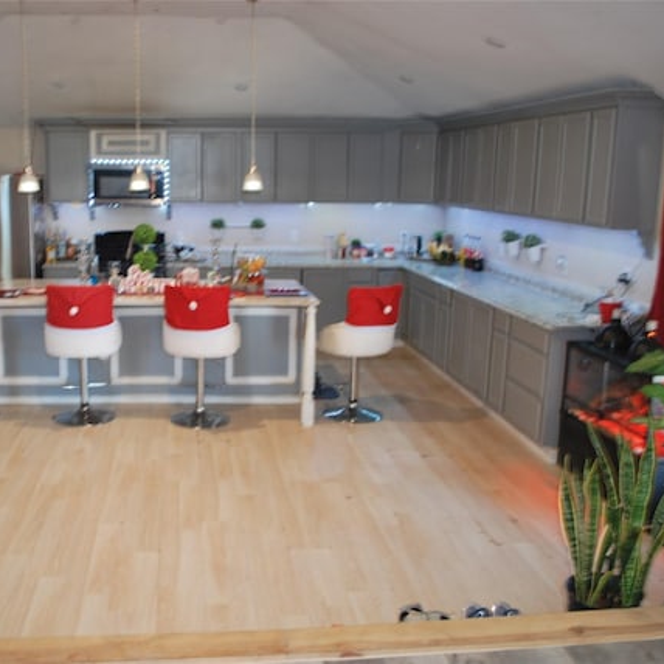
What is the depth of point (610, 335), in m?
5.168
